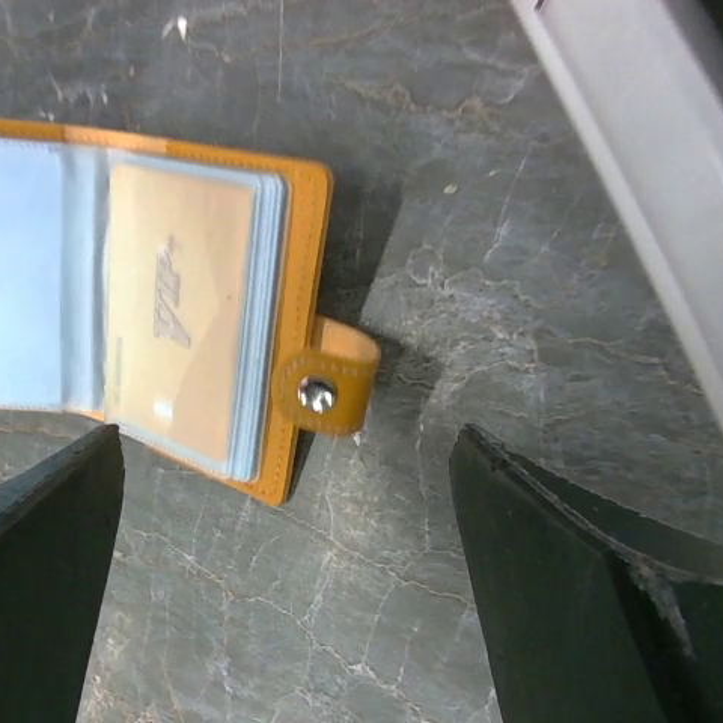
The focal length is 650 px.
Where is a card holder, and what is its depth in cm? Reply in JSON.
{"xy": [107, 300], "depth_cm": 21.5}
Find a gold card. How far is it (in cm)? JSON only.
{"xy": [178, 240], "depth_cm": 19.3}
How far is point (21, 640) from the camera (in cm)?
9.2
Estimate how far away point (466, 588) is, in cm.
17.5
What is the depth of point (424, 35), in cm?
18.6
